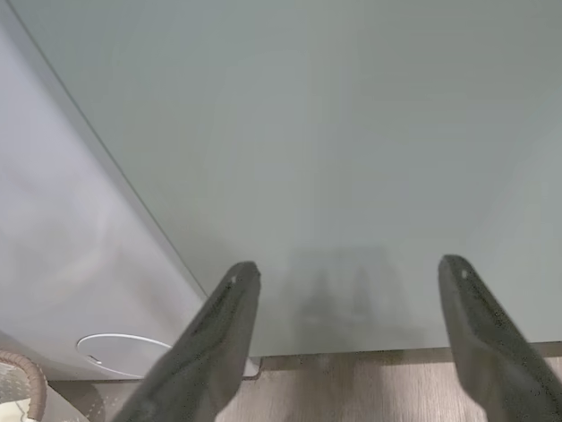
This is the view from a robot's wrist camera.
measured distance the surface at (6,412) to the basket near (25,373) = 3.4 cm.
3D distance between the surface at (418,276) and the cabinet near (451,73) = 16.7 cm.
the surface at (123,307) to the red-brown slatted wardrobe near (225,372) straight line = Not in view.
